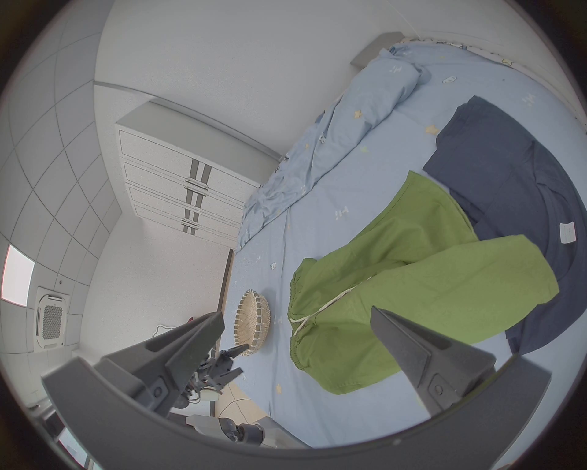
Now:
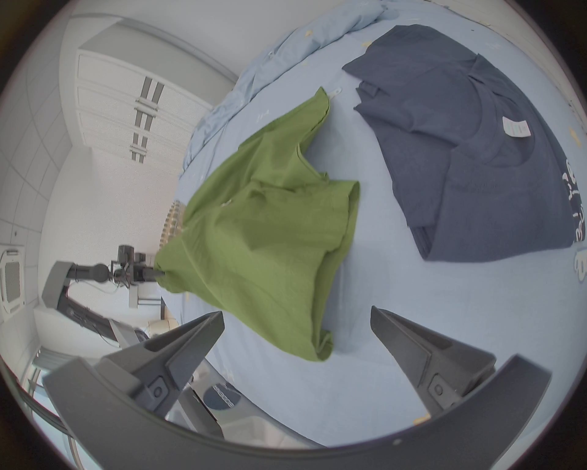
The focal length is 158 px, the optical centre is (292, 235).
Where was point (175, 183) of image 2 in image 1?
[225, 252]
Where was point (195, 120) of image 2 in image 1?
[244, 197]
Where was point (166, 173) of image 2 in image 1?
[217, 244]
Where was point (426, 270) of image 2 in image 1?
out of view
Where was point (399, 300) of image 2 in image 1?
out of view
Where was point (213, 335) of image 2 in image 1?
on the gripper
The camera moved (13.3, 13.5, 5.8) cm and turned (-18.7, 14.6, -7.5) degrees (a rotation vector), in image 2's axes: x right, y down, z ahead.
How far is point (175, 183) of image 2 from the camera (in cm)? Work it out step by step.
In image 1: (225, 252)
Lens distortion: too large to triangulate
Depth by eye ≈ 210.0 cm
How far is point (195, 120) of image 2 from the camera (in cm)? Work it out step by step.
In image 1: (244, 197)
Lens distortion: too large to triangulate
Depth by eye ≈ 109.6 cm
